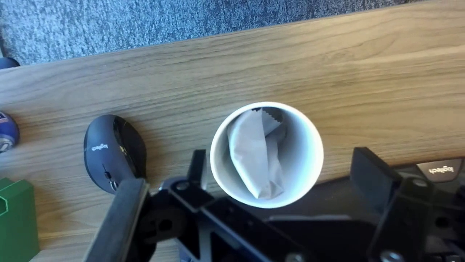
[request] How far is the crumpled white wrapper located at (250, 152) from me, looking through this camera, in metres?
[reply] 0.225
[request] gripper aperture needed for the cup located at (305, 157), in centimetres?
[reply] 8.8
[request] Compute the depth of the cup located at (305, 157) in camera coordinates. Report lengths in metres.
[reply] 0.235
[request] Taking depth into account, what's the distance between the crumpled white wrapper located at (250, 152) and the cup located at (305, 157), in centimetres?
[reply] 5.0
